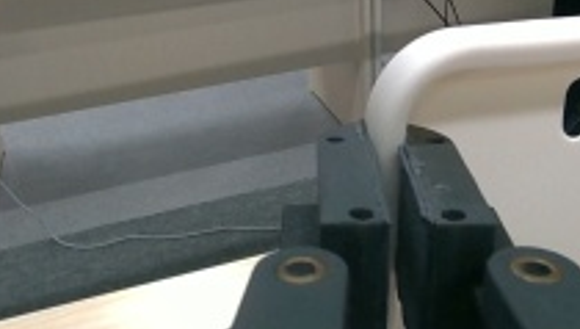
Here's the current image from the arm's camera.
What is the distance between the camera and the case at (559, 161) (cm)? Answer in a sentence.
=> Looking through the camera, the case at (559, 161) is about 16.1 centimeters away.
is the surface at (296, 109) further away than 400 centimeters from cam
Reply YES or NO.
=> NO.
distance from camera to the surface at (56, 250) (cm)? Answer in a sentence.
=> Seen from the camera, the surface at (56, 250) lies at a depth of 160.0 centimeters.
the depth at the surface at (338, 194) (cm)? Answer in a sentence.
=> The distance between the lens and the surface at (338, 194) is 8.6 centimeters.
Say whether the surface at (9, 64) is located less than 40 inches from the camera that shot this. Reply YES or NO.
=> NO.
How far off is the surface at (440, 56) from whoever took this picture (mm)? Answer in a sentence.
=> The depth of the surface at (440, 56) is 117 millimeters.
